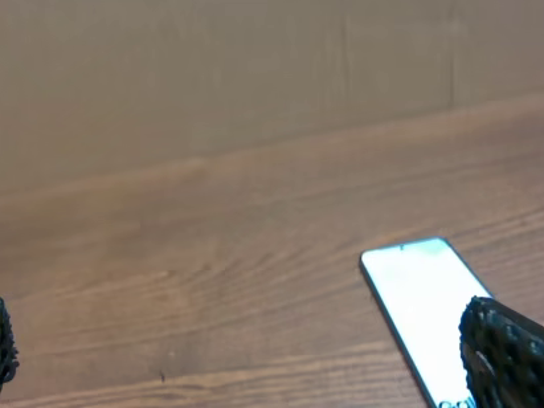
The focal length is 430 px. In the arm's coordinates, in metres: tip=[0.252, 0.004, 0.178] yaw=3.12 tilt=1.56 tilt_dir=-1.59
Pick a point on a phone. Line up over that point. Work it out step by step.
Phone: pixel (426, 284)
Spot straight below the gripper: below the image
Error right in the image ≈ 0.123 m
Error up in the image ≈ 0.185 m
Image right, in the arm's axes = (cos(yaw), sin(yaw)) = (cos(3.12), sin(3.12)) = (-1.000, 0.022)
Image up, in the arm's axes = (-sin(yaw), cos(yaw)) = (-0.022, -1.000)
Move = error right × image right + error up × image up = 0.123 × (-1.000, 0.022) + 0.185 × (-0.022, -1.000) = (-0.127, -0.182) m
Target = tip + move = (0.252, 0.004) + (-0.127, -0.182) = (0.125, -0.178) m
Distance to move = √((-0.127)² + (-0.182)²) = 0.222 m
Already lined up (within 0.02 m)? 0.222 ≥ 0.02, so no
